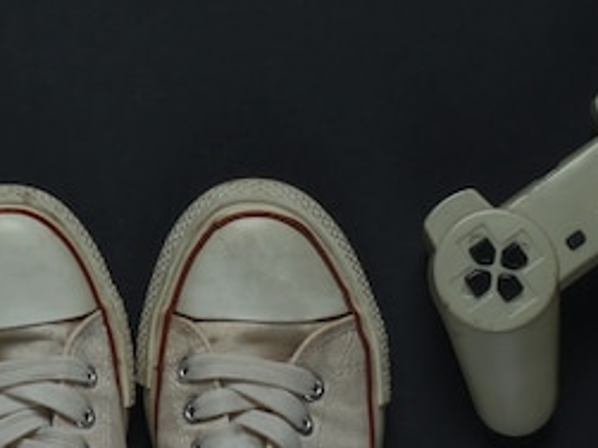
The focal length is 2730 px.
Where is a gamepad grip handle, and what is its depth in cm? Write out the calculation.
Position in the image: (511, 370)
Edges: (499, 332), (525, 434)
Apparent size = √((525 - 499)² + (434 - 332)²) = 105 px
True size ≈ 4.1 cm
Depth = focal length × true size / apparent size = 2730 × 4.1 / 105 = 106.6 cm
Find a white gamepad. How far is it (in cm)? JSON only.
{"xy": [582, 229], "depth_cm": 104.4}
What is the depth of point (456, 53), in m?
1.089
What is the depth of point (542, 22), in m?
1.092
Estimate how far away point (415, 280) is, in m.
1.087
